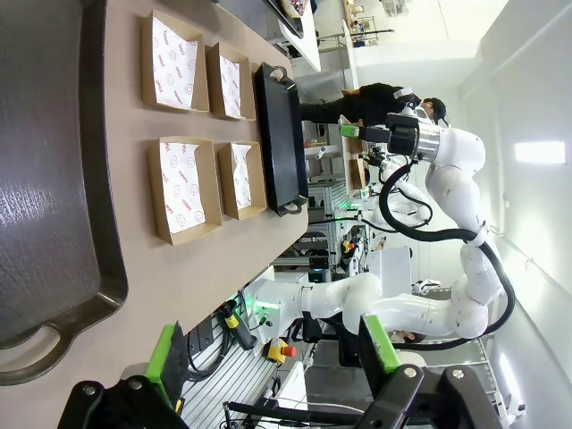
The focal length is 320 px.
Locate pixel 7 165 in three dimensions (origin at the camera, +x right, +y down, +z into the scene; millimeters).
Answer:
(-246, -50, 215)

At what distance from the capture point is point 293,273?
272.5 centimetres

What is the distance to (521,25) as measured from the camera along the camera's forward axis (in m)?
2.144

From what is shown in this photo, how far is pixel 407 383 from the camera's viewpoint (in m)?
0.082

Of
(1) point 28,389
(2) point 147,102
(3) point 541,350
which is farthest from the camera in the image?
(3) point 541,350

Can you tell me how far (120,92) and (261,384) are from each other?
39.86 inches

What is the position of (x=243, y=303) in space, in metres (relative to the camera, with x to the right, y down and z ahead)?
(-0.109, 0.245, 0.939)

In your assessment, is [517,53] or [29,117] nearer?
[29,117]

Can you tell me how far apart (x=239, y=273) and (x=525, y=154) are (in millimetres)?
3494

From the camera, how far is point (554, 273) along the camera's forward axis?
84.49 inches

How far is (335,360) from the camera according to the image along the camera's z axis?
4433mm

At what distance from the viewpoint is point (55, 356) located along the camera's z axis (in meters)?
0.231

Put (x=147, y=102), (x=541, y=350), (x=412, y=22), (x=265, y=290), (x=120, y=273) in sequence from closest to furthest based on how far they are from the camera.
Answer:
(x=120, y=273) < (x=147, y=102) < (x=265, y=290) < (x=541, y=350) < (x=412, y=22)

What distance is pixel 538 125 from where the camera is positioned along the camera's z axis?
2.338 meters

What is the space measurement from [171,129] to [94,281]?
0.835ft

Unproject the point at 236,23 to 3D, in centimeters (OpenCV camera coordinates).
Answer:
(-10.4, -46.9, 66.9)

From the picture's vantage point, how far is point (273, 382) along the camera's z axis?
1.130m

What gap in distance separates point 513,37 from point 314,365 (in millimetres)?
5028

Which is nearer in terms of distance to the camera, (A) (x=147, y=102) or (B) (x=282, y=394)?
(A) (x=147, y=102)

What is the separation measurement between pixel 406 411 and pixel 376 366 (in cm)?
2.7

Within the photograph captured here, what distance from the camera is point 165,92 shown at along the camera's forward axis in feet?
1.448

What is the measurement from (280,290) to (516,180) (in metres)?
3.408

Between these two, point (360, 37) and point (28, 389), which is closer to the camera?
point (28, 389)
